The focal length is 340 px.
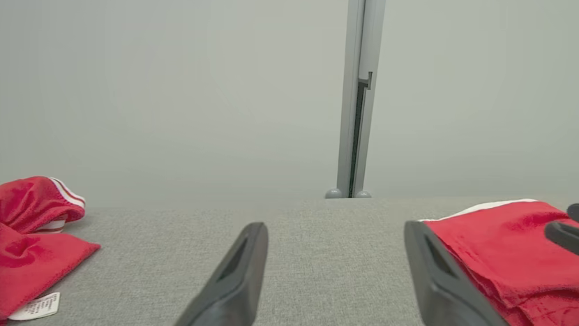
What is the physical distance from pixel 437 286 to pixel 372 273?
0.240 metres

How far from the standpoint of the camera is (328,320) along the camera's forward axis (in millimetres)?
247

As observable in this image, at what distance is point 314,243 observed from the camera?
0.351 m

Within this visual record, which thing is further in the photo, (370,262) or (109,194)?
(109,194)

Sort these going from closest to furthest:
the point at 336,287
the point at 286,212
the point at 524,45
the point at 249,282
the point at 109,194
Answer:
the point at 249,282 < the point at 336,287 < the point at 286,212 < the point at 524,45 < the point at 109,194

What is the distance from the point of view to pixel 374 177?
2.571 ft

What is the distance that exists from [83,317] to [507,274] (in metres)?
0.326

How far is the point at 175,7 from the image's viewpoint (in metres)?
0.670

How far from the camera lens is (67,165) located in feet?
2.515

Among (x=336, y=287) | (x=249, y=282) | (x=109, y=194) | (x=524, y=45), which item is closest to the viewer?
(x=249, y=282)

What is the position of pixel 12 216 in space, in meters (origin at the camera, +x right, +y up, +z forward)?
(-0.261, -0.051, 0.352)

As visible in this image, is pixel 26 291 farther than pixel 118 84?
No

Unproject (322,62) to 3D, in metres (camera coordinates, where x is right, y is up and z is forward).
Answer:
(0.069, 0.199, 0.707)

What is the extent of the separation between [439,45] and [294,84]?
0.305 metres

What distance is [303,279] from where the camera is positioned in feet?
0.961

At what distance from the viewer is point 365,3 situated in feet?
2.202

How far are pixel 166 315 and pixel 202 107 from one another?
1.722ft

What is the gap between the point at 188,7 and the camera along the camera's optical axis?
0.670 m

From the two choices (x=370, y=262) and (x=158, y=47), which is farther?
(x=158, y=47)

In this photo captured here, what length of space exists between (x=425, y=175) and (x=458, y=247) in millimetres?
534

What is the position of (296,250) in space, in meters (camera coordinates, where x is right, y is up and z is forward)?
(0.007, -0.087, 0.338)

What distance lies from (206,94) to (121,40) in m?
0.165

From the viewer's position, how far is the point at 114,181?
78.3 cm
